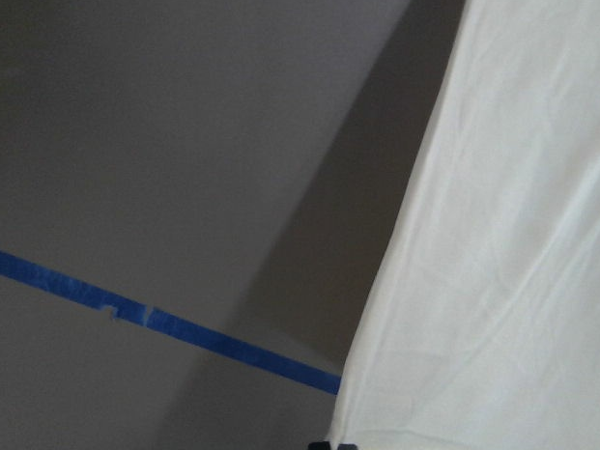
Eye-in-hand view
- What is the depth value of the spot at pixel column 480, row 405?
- Roughly 23.9 cm from the viewpoint.
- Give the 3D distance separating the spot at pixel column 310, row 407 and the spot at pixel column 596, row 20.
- Close to 25.0 cm.
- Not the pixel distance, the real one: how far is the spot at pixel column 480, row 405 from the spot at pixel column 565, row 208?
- Around 11.5 cm, point to point.
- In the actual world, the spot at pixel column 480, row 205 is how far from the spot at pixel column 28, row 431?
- About 24.3 cm, straight-line.
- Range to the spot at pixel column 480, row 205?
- The depth is 23.0 cm.
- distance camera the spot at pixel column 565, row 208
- About 23.9 cm from the camera.
